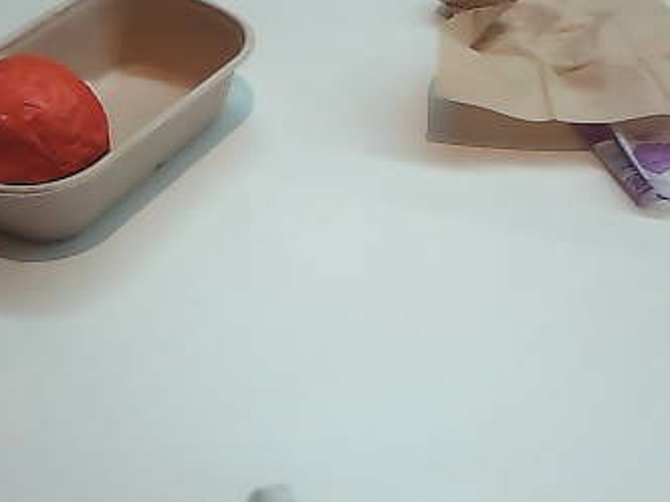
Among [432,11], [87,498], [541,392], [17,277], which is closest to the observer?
[87,498]

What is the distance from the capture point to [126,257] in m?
0.438

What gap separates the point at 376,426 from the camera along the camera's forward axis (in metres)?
0.380

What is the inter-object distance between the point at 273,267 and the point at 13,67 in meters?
0.152

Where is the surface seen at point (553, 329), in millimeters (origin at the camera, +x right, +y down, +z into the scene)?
(99, 35, 422)

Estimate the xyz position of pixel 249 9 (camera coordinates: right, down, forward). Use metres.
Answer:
(-0.058, -0.162, 0.604)

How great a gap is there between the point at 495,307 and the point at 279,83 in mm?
203

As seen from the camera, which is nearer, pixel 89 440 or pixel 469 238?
pixel 89 440

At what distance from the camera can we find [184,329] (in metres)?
0.409

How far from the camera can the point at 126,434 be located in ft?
1.214

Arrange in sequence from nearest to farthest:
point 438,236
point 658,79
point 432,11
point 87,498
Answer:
point 87,498, point 438,236, point 658,79, point 432,11

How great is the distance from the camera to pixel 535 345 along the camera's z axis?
414 millimetres

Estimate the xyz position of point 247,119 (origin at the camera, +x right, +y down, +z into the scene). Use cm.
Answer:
(-5.0, -7.5, 51.9)

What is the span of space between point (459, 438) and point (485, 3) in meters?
0.320

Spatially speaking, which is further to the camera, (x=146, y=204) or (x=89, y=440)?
(x=146, y=204)

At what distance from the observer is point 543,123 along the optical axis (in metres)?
0.532

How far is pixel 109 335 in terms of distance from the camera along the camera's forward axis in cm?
40.4

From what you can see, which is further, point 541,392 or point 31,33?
point 31,33

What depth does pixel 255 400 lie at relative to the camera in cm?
38.5

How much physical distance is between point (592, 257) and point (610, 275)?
0.53 inches

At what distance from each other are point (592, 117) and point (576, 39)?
7.8 centimetres

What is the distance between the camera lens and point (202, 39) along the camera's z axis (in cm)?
52.0

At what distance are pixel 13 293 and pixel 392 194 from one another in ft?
0.634
